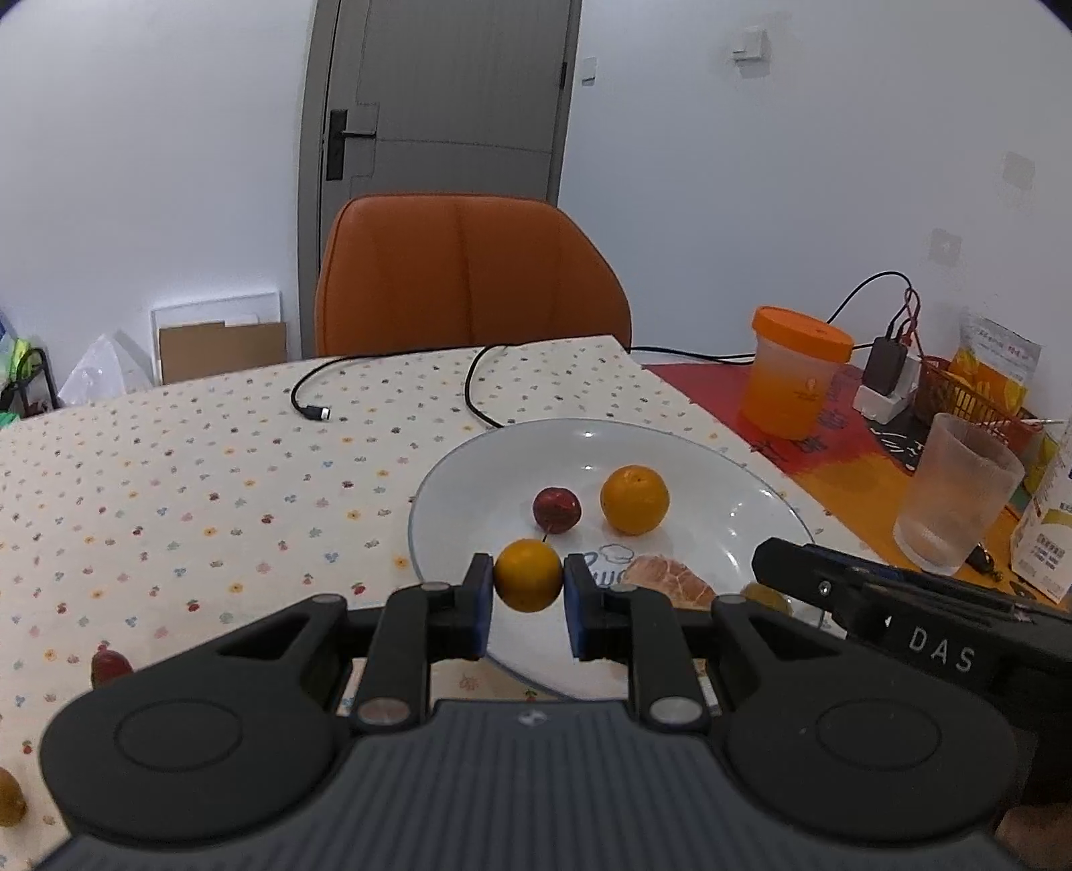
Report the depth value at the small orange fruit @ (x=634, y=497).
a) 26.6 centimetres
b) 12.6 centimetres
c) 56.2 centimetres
a

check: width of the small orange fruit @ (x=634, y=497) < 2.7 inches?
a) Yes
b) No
a

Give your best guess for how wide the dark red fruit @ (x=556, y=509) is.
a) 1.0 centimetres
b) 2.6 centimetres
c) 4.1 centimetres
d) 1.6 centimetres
b

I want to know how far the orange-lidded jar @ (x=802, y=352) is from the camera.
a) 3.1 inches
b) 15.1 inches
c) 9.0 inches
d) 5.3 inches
b

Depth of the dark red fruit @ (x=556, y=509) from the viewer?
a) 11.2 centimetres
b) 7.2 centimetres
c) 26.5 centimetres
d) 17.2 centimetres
c

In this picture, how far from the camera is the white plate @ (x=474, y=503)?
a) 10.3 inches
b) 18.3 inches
a

